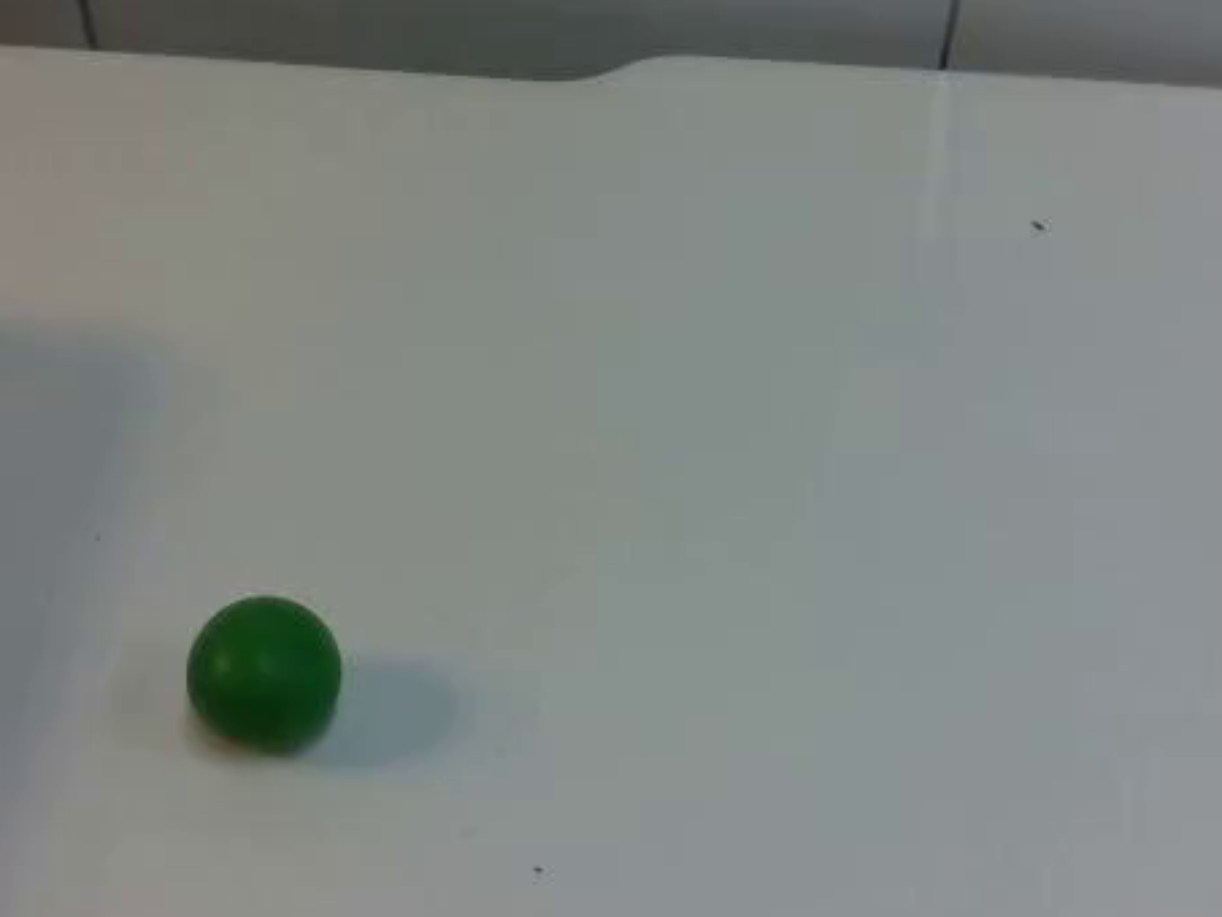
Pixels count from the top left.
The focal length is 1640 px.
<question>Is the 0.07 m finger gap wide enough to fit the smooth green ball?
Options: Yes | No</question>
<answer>Yes</answer>
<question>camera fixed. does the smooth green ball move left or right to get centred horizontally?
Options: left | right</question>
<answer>right</answer>
